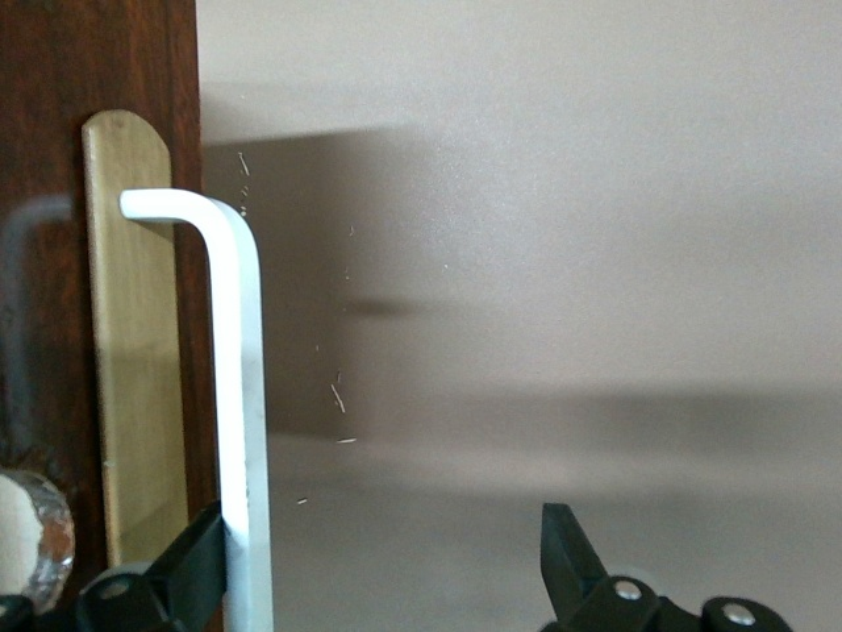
> Locate the handle with one point.
x=244, y=395
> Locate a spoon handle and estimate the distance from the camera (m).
not in this picture
